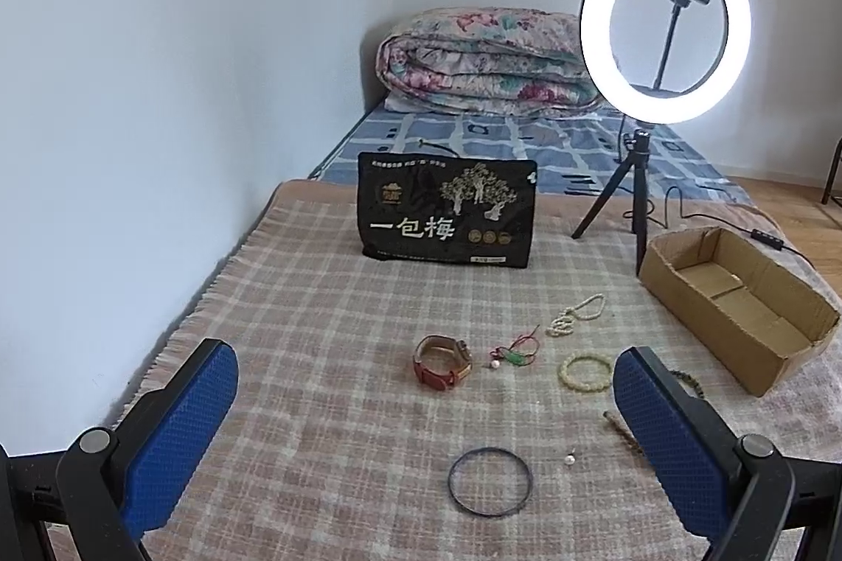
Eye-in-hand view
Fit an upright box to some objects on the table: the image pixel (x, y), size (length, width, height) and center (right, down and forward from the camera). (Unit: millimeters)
red watch: [458, 352], [64, 52, 18], [22, 86, 463] mm

